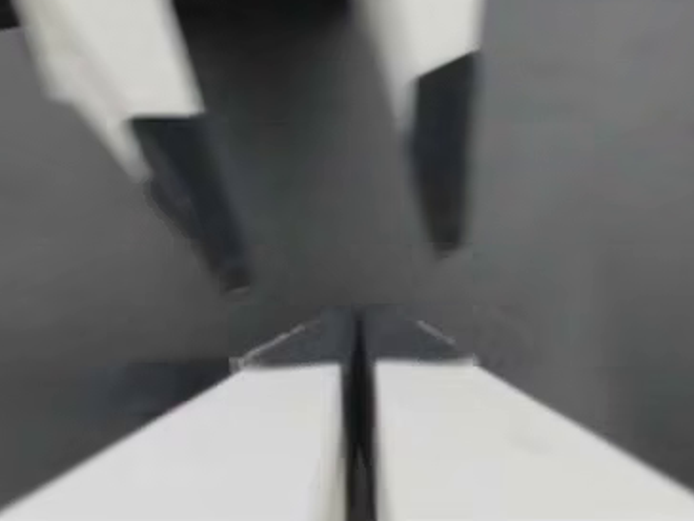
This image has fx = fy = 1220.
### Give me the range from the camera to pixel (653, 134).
Approximately 20.6 inches.

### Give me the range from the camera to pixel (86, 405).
Approximately 17.1 inches.

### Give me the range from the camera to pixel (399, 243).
Approximately 19.1 inches.

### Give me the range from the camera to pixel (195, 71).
Approximately 21.9 inches.

